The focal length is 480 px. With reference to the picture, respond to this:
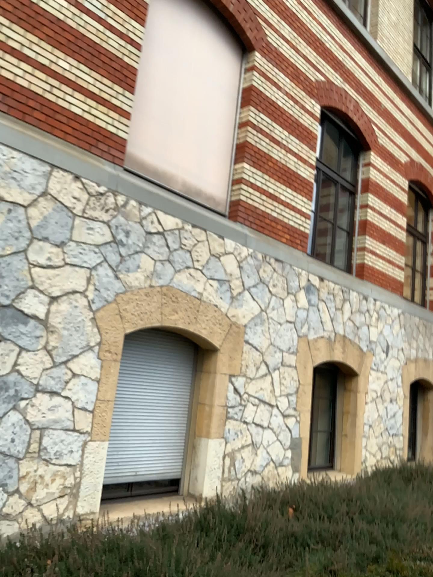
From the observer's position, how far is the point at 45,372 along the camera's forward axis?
155 inches

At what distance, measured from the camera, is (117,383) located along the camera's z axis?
4.78 metres

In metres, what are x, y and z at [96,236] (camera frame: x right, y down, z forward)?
(-1.08, -0.42, 4.39)

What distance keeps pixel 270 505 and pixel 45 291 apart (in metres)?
2.48

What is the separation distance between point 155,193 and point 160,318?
127cm

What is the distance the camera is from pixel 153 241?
487 centimetres

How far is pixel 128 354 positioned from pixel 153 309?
1.75ft

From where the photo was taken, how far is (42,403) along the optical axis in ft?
12.8

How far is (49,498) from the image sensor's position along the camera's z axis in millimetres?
3879

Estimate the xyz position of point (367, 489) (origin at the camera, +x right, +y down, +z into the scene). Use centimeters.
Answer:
(144, 196, 457)

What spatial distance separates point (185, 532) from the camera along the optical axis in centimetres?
308

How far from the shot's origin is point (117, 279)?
4.55 metres

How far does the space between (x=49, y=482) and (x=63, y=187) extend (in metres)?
2.46

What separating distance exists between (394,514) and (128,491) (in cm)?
256

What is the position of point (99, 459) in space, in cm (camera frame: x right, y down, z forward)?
(-104, 159, 431)

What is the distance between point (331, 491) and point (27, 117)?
4.26m

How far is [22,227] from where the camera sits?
389 centimetres

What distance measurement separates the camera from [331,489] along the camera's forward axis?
14.8ft
